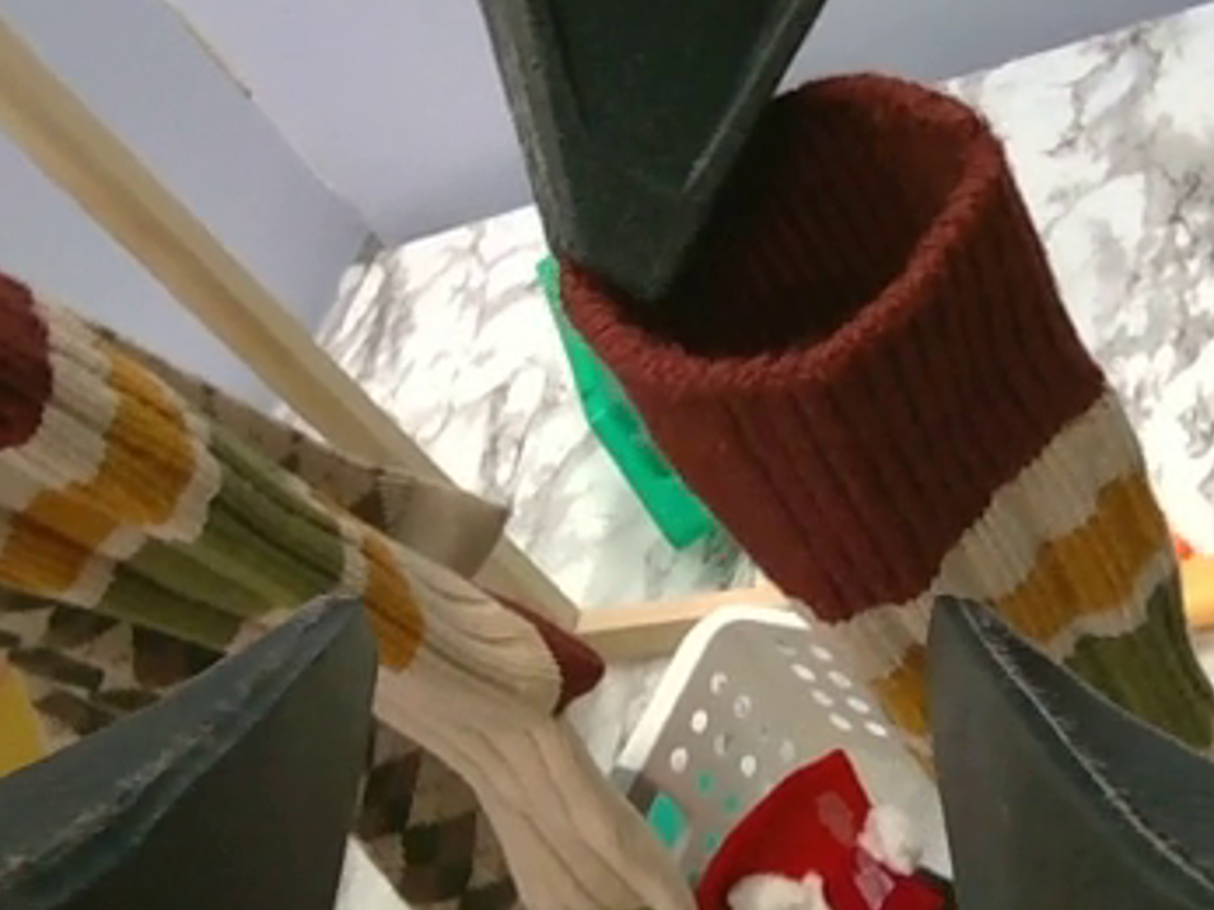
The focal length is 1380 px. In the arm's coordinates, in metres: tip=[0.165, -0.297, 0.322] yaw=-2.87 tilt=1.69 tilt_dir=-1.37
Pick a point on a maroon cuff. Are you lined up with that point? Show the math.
Maroon cuff: at (865, 355)
Spot straight below the gripper: below the image
Gap right in the image ~ 0.033 m
Gap up in the image ~ 0.011 m
Image right, in the arm's axes = (cos(yaw), sin(yaw)) = (cos(-2.87), sin(-2.87)) = (-0.963, -0.268)
Image up, in the arm's axes = (-sin(yaw), cos(yaw)) = (0.268, -0.963)
Move = gap right * image right + gap up * image up = 0.033 * (-0.963, -0.268) + 0.011 * (0.268, -0.963) = (-0.029, -0.019) m
Target = tip + move = (0.165, -0.297) + (-0.029, -0.019) = (0.136, -0.316) m
Distance to move = sqrt((-0.029)**2 + (-0.019)**2) = 0.035 m
Lined up (within 0.02 m)? 0.035 >= 0.02, so no
